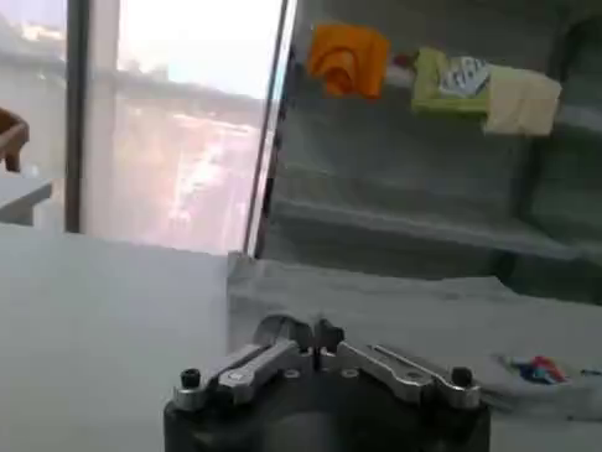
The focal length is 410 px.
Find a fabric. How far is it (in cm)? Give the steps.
Pixel: (349, 55)
Opposite edges: (309, 55), (385, 67)
Size in the image = sqrt((385 - 309)^2 + (67 - 55)^2) = 77 px
Actual size ≈ 18.0 cm
Depth = focal length * actual size / size in the image = 410 * 18.0 / 77 = 95.8 cm
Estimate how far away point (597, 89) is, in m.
1.24
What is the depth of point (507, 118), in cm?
101.6
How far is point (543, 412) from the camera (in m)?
0.33
